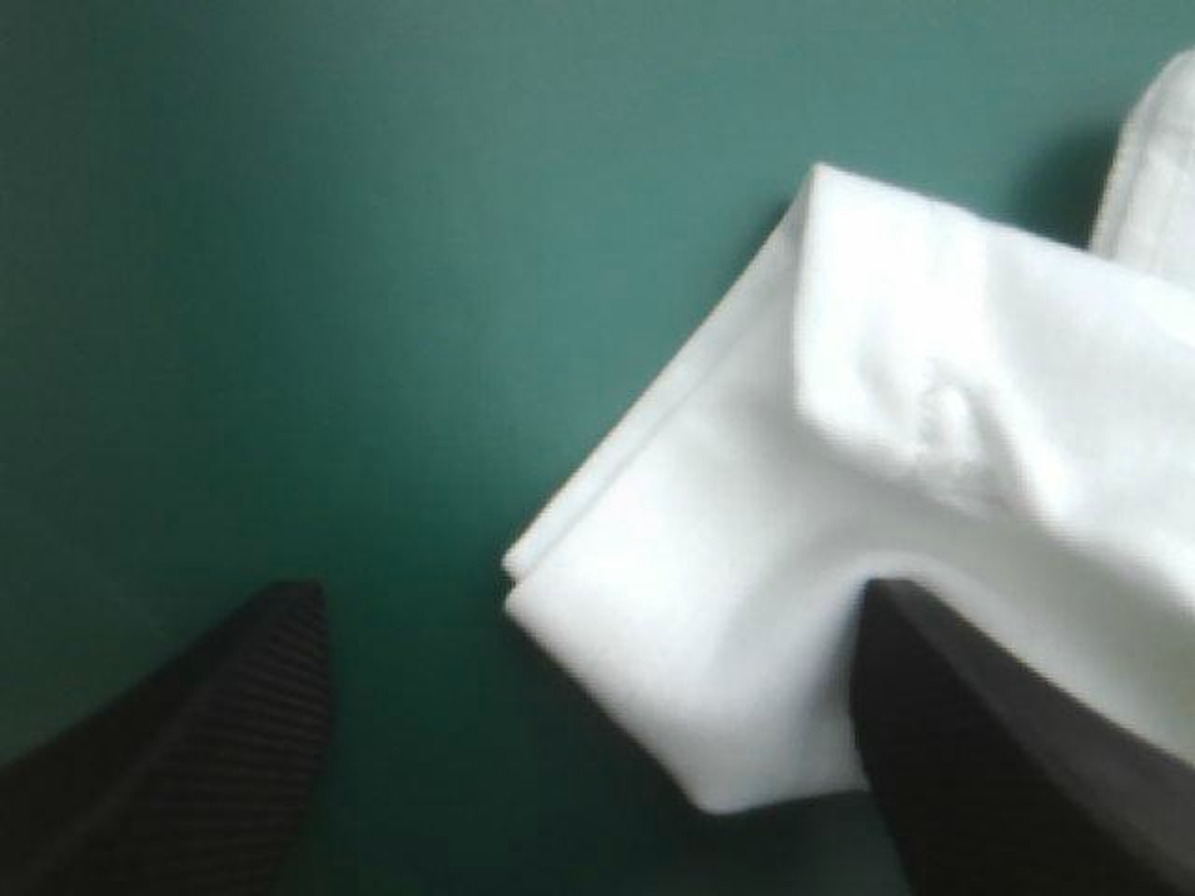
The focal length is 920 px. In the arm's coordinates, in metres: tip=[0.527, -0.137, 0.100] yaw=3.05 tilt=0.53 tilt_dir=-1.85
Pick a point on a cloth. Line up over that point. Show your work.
Cloth: pixel (691, 512)
Where the gripper would land: (602, 644)
Error right in the image ≈ 0.012 m
Error up in the image ≈ 0.017 m
Image right, in the arm's axes = (cos(yaw), sin(yaw)) = (cos(3.05), sin(3.05)) = (-0.996, 0.091)
Image up, in the arm's axes = (-sin(yaw), cos(yaw)) = (-0.091, -0.996)
Move = error right × image right + error up × image up = 0.012 × (-0.996, 0.091) + 0.017 × (-0.091, -0.996) = (-0.013, -0.016) m
Target = tip + move = (0.527, -0.137) + (-0.013, -0.016) = (0.514, -0.153) m
Length of the move = √((-0.013)² + (-0.016)²) = 0.021 m
Lined up to begin with (within 0.02 m)? 0.021 ≥ 0.02, so no
